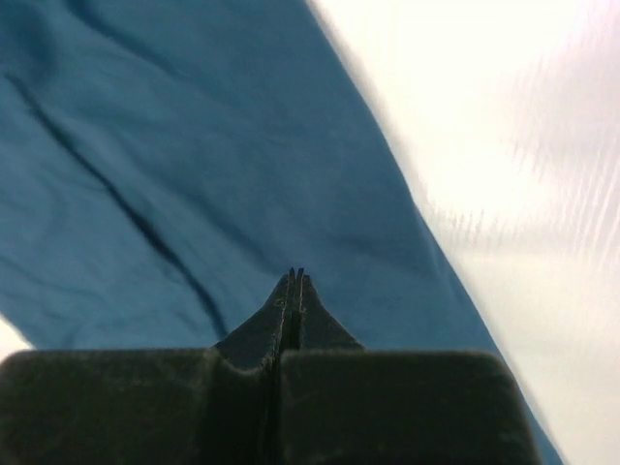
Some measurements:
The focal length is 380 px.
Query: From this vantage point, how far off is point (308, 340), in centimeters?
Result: 8.5 centimeters
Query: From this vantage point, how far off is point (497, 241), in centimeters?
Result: 17.0 centimeters
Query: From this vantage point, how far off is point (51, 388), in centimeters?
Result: 3.2 centimeters
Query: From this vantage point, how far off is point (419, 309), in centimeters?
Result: 18.7 centimeters
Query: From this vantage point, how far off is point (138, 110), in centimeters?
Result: 16.0 centimeters
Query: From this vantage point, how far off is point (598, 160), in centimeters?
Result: 14.8 centimeters
